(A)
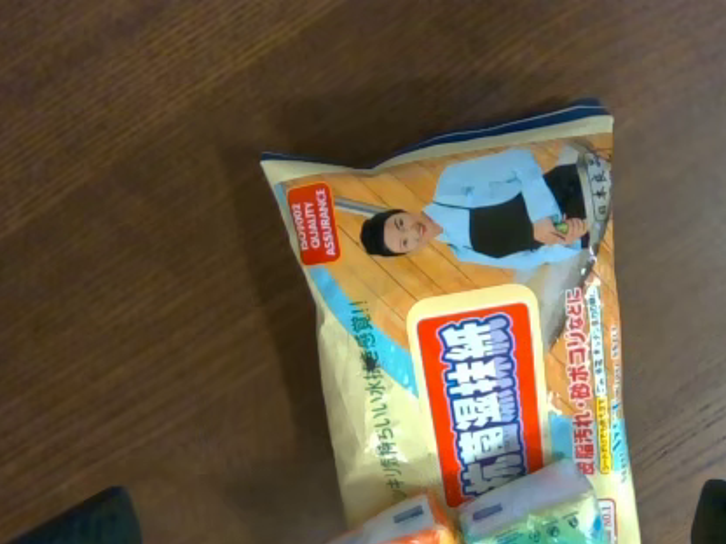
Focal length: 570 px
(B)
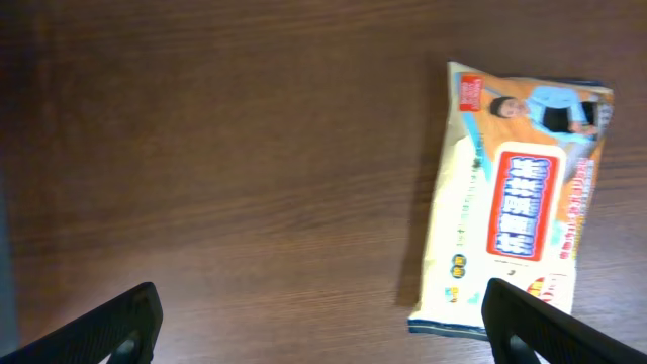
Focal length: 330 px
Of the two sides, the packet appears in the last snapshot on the right.
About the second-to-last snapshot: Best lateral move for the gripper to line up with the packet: right.
